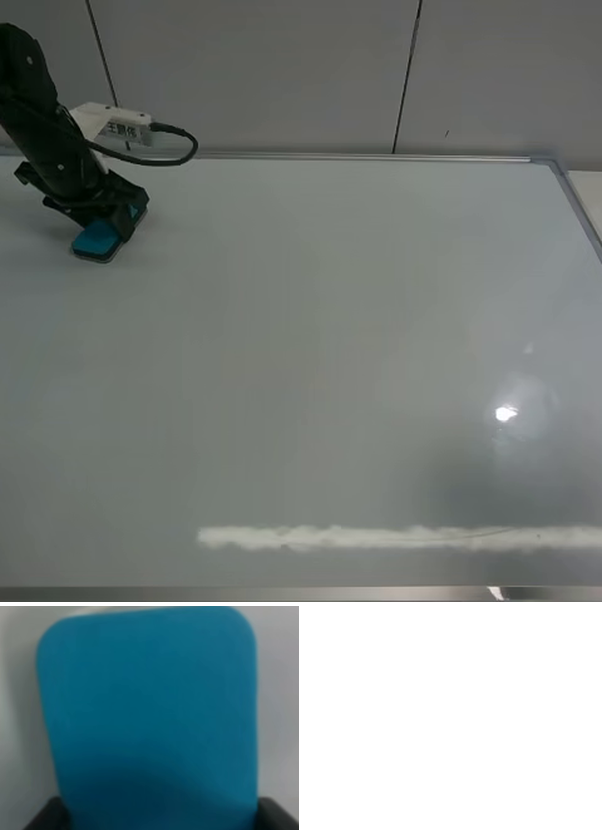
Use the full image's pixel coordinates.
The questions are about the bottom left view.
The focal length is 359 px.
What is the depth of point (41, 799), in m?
0.142
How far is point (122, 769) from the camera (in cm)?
9.8
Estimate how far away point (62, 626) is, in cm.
9.4
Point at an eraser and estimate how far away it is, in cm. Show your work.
Location: (148, 700)
Opposite edges: (53, 756), (256, 753)
Span in the image = √((256 − 53)² + (756 − 753)²) = 203 px
Actual span ≈ 5.4 cm
Distance = focal length × actual span ÷ span in the image = 359 × 5.4 ÷ 203 = 9.5 cm
